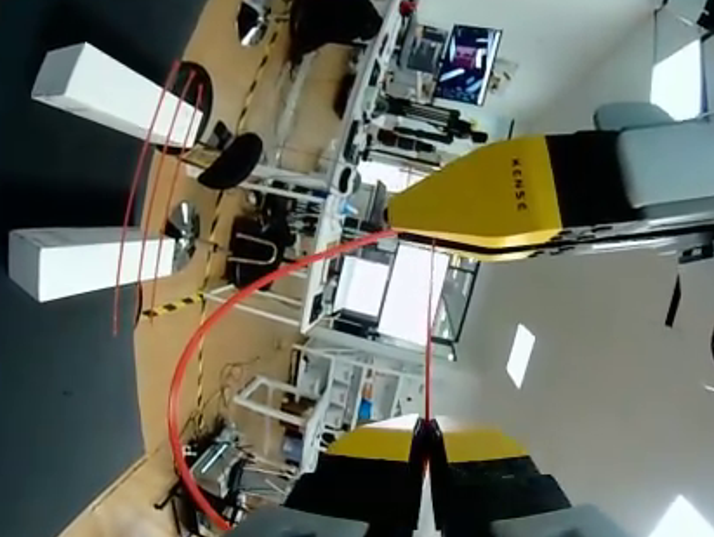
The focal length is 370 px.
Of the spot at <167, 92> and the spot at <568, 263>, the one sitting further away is the spot at <568, 263>.
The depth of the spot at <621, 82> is 2.27 meters.
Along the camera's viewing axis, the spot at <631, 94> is 2.09 meters out.
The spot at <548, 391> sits 2.66 meters from the camera.
